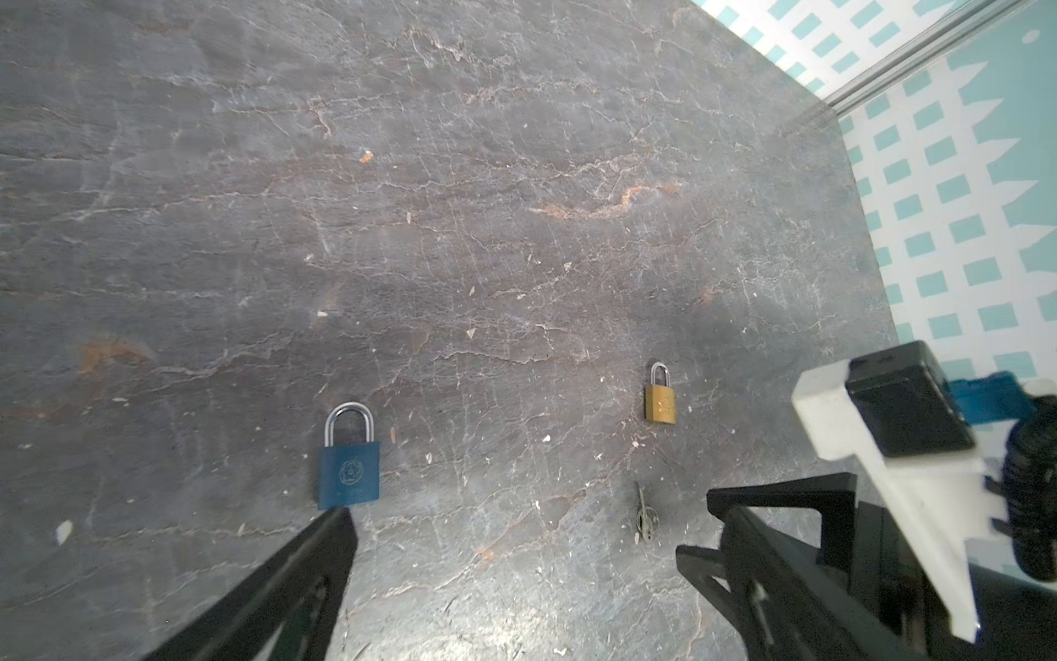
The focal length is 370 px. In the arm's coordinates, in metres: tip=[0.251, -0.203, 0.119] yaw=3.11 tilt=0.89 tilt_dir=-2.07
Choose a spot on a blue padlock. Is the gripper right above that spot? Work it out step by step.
Blue padlock: at (347, 462)
Going straight down, the gripper lands at: (423, 488)
Error right in the picture ≈ -0.037 m
Error up in the picture ≈ 0.013 m
Picture right, in the arm's axes = (cos(yaw), sin(yaw)) = (cos(3.11), sin(3.11)) = (-1.000, 0.032)
Picture up, in the arm's axes = (-sin(yaw), cos(yaw)) = (-0.032, -1.000)
Move = error right × picture right + error up × picture up = -0.037 × (-1.000, 0.032) + 0.013 × (-0.032, -1.000) = (0.037, -0.014) m
Target = tip + move = (0.251, -0.203) + (0.037, -0.014) = (0.288, -0.217) m
Distance to move = √(0.037² + (-0.014)²) = 0.040 m
Lined up (within 0.02 m)? 0.040 ≥ 0.02, so no
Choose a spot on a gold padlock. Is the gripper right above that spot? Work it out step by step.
Gold padlock: at (658, 393)
Going straight down, the gripper lands at: (423, 488)
Error right in the picture ≈ 0.160 m
Error up in the picture ≈ 0.051 m
Picture right, in the arm's axes = (cos(yaw), sin(yaw)) = (cos(3.11), sin(3.11)) = (-1.000, 0.032)
Picture up, in the arm's axes = (-sin(yaw), cos(yaw)) = (-0.032, -1.000)
Move = error right × picture right + error up × picture up = 0.160 × (-1.000, 0.032) + 0.051 × (-0.032, -1.000) = (-0.162, -0.046) m
Target = tip + move = (0.251, -0.203) + (-0.162, -0.046) = (0.089, -0.249) m
Distance to move = √((-0.162)² + (-0.046)²) = 0.168 m
Lined up (within 0.02 m)? 0.168 ≥ 0.02, so no
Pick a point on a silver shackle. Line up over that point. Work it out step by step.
Silver shackle: at (358, 407)
Going straight down, the gripper lands at: (423, 488)
Error right in the picture ≈ -0.035 m
Error up in the picture ≈ 0.036 m
Picture right, in the arm's axes = (cos(yaw), sin(yaw)) = (cos(3.11), sin(3.11)) = (-1.000, 0.032)
Picture up, in the arm's axes = (-sin(yaw), cos(yaw)) = (-0.032, -1.000)
Move = error right × picture right + error up × picture up = -0.035 × (-1.000, 0.032) + 0.036 × (-0.032, -1.000) = (0.034, -0.037) m
Target = tip + move = (0.251, -0.203) + (0.034, -0.037) = (0.285, -0.240) m
Distance to move = √(0.034² + (-0.037)²) = 0.050 m
Lined up already (within 0.02 m)? 0.050 ≥ 0.02, so no
